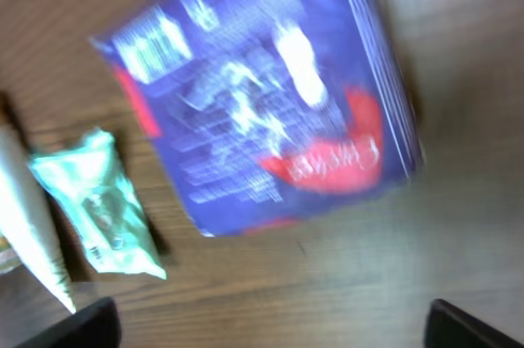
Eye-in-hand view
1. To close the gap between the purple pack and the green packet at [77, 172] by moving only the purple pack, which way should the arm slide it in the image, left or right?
left
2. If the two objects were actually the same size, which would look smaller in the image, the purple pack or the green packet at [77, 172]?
the green packet
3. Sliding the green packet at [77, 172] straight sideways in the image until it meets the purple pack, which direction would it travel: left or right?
right
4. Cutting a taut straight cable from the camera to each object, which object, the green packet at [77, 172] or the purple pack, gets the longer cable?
the green packet
